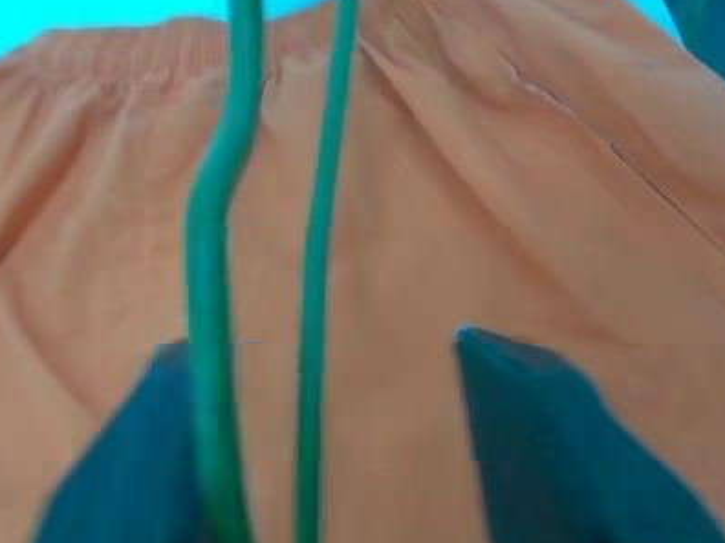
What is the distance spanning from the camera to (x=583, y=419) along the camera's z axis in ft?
0.261

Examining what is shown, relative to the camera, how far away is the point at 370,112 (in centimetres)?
28.1

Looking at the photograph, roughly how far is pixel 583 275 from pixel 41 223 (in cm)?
20.0

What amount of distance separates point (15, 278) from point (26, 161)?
0.172ft

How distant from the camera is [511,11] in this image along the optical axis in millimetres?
273

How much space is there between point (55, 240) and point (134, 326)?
5.5cm

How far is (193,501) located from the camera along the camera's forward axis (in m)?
0.071

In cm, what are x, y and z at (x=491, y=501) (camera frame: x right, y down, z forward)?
(1.6, 2.9, 9.3)

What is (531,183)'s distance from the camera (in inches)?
10.17

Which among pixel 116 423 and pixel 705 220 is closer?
pixel 116 423

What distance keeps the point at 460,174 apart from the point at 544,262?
0.144 feet

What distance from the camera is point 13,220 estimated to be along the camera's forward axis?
0.899 ft

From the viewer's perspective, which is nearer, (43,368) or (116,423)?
(116,423)

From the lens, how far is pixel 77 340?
0.815 feet

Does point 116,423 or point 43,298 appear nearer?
point 116,423

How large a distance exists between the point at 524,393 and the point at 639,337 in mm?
163

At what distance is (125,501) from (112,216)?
225 mm

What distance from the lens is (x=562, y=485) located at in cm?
7.5

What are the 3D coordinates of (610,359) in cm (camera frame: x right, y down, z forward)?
(7.5, 2.7, 23.1)

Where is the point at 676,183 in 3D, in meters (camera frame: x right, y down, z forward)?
(0.099, -0.028, 0.245)

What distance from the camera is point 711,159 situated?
0.786 feet
